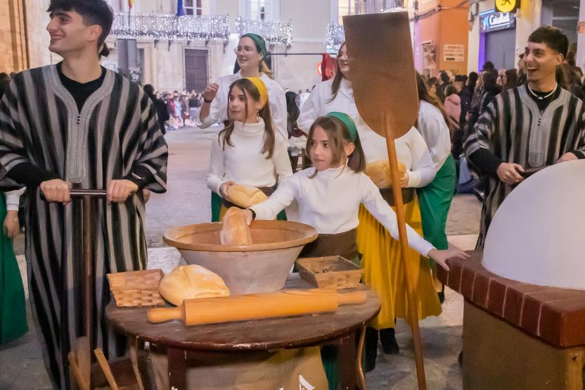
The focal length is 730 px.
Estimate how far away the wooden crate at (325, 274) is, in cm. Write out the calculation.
Edges: (298, 272), (362, 272)
True size ≈ 23.8 cm
Size in pixels = 362 − 298 = 64 px
Depth = focal length × true size / size in pixels = 730 × 23.8 / 64 = 271.5 cm
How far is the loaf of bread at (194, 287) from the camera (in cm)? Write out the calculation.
Edges: (158, 291), (221, 278)
True size ≈ 21.1 cm
Size in pixels = √((221 − 158)² + (291 − 278)²) = 64 px
Depth = focal length × true size / size in pixels = 730 × 21.1 / 64 = 240.7 cm
